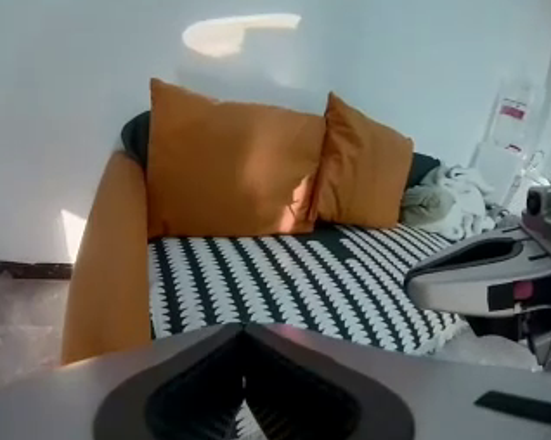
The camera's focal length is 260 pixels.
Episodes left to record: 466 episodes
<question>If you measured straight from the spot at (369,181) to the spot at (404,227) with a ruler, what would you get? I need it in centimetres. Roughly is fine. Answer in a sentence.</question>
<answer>The distance separating the spot at (369,181) and the spot at (404,227) is roughly 38 cm.</answer>
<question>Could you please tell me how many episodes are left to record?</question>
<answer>There are 466 episodes left to record.</answer>
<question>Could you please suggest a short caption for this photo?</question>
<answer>Sunlit sofa with orange cushions</answer>
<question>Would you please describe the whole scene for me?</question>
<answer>A sofa with two orange cushions and a dark and white patterned cover stands against a pale wall, with patches of sunlight falling on it. Some crumpled white fabric lies at its far end. Dark gripper parts fill the bottom of the view, and more robotic-looking equipment is visible on the right.</answer>
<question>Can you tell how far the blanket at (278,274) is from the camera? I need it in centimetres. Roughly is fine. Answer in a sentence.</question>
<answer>From where the picture was taken, the blanket at (278,274) is about 61 cm away.</answer>
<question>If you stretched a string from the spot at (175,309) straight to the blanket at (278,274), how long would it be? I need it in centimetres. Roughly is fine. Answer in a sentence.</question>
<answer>Between the spot at (175,309) and the blanket at (278,274), the distance is 25 cm.</answer>
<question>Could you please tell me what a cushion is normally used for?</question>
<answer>A cushion is normally used to make sitting or leaning back more comfortable.</answer>
